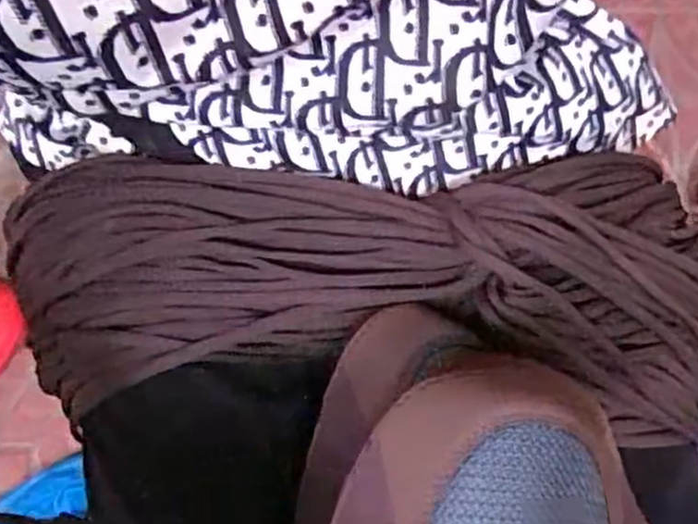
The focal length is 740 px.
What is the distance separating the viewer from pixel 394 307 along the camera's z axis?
1.068ft

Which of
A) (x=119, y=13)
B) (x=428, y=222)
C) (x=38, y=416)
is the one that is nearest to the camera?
(x=119, y=13)

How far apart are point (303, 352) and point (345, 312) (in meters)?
0.033

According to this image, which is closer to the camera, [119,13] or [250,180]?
[119,13]

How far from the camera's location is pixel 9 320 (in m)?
0.743

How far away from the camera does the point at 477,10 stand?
0.848ft

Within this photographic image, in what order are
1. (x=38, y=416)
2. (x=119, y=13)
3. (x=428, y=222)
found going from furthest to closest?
(x=38, y=416), (x=428, y=222), (x=119, y=13)

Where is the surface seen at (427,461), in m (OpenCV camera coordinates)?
(0.026, 0.066, 0.240)

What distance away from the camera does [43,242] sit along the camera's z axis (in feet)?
1.182

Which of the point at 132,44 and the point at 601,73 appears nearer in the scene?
the point at 132,44

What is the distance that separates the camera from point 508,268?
320 millimetres

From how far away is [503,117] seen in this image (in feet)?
1.061

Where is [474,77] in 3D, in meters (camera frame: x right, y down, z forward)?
(0.046, -0.067, 0.268)

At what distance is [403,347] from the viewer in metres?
0.318

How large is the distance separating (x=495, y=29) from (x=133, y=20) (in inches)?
4.70

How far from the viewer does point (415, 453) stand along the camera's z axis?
0.797 ft

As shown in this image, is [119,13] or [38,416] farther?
[38,416]

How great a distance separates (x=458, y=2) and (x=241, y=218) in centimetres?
13.4

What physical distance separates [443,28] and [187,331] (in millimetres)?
169

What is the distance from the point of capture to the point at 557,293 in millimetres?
317

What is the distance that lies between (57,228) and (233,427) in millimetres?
127

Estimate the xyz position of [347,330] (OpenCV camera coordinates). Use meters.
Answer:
(-0.001, 0.032, 0.333)

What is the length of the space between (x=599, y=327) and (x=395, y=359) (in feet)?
0.295
